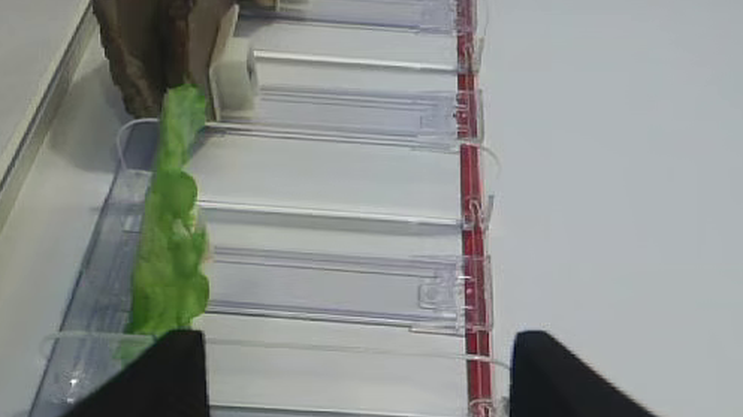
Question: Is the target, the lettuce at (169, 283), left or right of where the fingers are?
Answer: Left

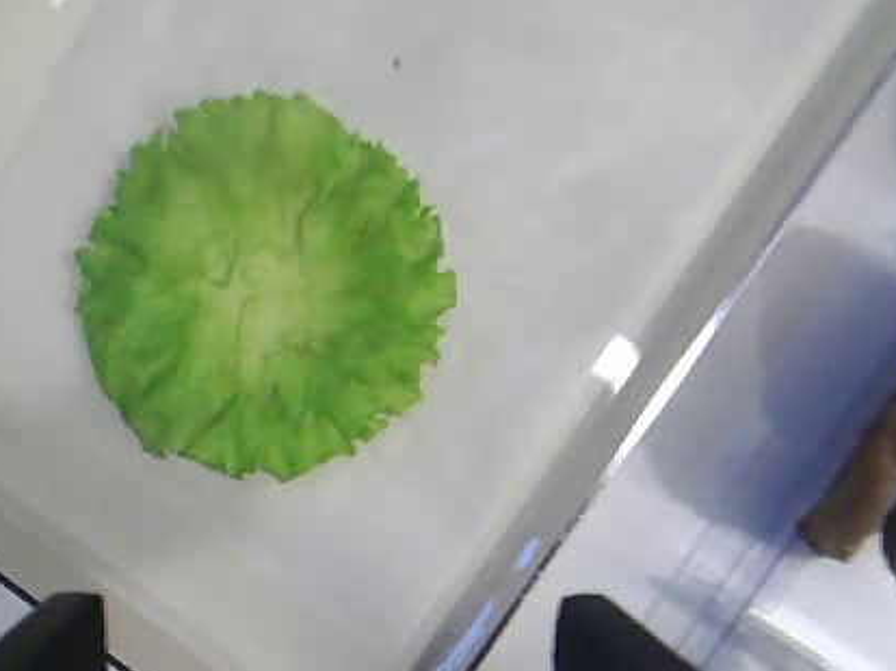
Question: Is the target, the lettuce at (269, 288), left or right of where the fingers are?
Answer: Left

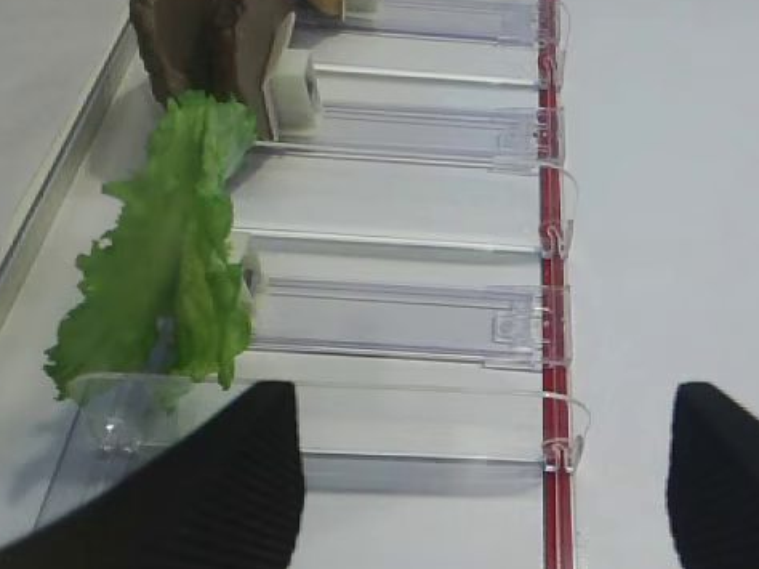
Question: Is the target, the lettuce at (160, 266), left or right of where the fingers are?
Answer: Left

